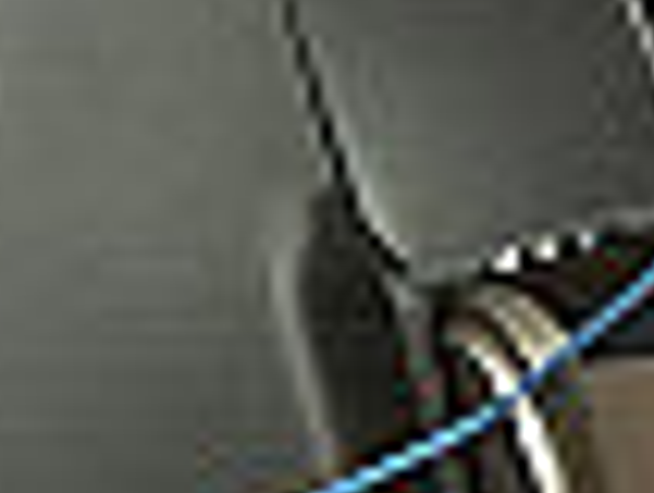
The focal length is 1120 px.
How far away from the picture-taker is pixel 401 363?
0.41 meters

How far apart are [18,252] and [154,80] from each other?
8.3 centimetres

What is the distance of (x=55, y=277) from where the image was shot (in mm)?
407

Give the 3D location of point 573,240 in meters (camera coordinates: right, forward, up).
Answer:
(0.106, 0.478, 0.003)

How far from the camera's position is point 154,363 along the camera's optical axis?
0.41 metres

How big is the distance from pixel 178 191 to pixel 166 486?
108 mm

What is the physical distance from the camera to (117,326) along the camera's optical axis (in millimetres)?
406

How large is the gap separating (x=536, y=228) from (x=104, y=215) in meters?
0.19

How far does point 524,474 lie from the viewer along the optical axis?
36.4cm

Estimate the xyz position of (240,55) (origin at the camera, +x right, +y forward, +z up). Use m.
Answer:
(-0.034, 0.437, 0.075)

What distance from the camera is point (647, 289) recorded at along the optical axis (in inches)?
14.31

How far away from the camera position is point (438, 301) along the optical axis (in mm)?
399

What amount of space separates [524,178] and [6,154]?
222 millimetres

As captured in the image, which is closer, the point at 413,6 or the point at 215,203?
the point at 215,203

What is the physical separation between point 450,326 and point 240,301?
0.08 meters

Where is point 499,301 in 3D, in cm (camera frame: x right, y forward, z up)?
(6.0, 39.1, -1.9)

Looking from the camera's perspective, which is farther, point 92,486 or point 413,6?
point 413,6

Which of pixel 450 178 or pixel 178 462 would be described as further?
pixel 450 178

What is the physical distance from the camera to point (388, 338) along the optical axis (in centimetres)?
41.6

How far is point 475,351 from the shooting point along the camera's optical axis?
1.244 feet

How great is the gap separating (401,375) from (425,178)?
0.10m
